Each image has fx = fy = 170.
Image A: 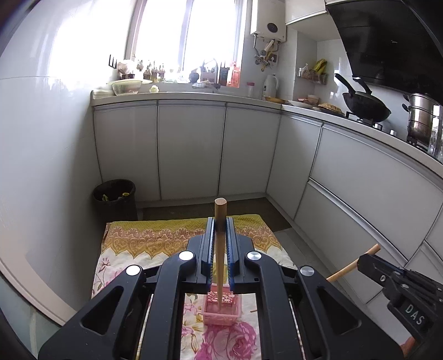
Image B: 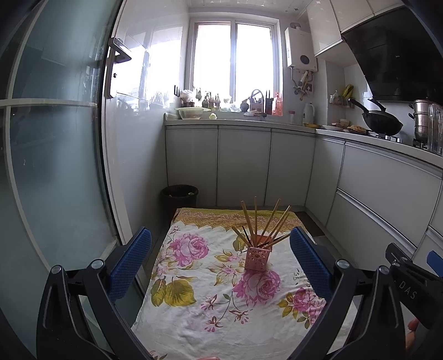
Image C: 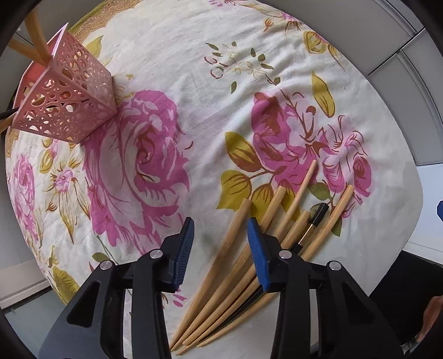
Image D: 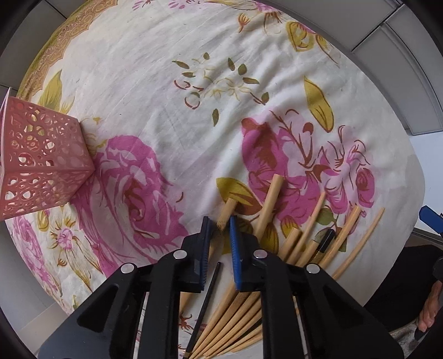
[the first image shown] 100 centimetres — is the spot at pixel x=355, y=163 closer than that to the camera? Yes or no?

Yes.

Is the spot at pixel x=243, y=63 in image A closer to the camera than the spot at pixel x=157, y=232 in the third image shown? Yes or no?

No.

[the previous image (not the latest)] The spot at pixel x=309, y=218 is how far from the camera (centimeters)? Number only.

12.8

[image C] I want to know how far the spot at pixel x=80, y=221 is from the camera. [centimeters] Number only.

13.8

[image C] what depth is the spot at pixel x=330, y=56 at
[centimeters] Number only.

12.9

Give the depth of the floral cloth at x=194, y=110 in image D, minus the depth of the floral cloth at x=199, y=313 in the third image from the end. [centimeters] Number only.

-21.0

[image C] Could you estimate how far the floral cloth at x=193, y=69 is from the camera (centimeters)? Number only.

13.8

